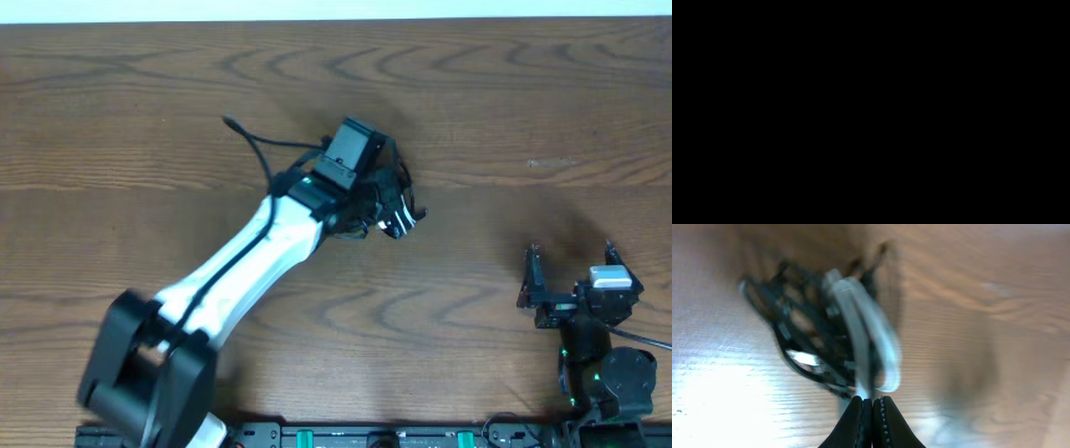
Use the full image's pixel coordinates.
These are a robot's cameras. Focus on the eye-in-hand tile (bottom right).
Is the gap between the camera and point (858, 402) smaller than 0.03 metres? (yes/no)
no
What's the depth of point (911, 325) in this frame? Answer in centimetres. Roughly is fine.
around 25 centimetres
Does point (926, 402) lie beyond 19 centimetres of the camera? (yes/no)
yes
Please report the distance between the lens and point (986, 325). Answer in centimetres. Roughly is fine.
around 34 centimetres
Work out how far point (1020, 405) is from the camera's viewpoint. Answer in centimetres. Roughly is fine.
around 49 centimetres
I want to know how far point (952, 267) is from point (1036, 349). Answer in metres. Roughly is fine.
around 0.37 metres
